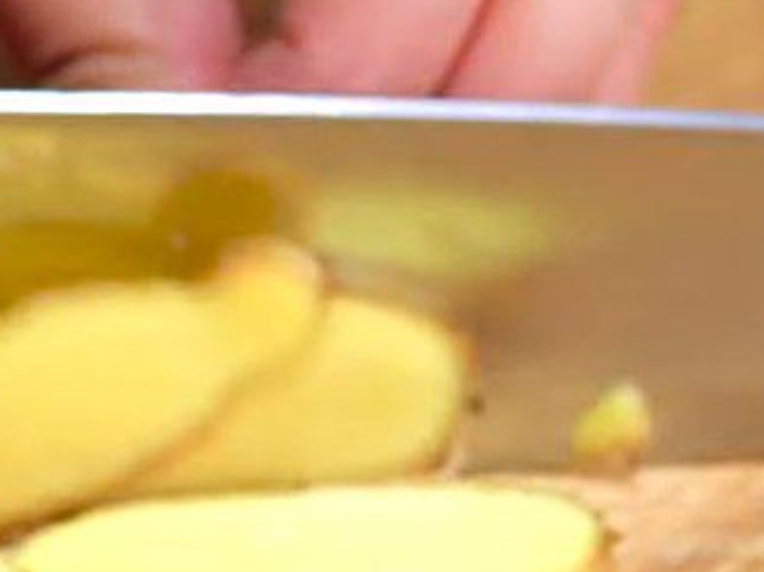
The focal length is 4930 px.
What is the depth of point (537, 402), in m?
0.454
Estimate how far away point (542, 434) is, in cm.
45.5
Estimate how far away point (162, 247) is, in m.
0.443
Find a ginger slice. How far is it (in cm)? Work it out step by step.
Position in the image: (329, 566)
Edge pixels: (29, 570), (605, 561)
Span in the image = sqrt((605 - 29)^2 + (570 - 561)^2) = 576 px
True span: about 5.0 cm
Distance from the camera = focal length * true span / span in the image = 4930 * 5.0 / 576 = 42.8 cm
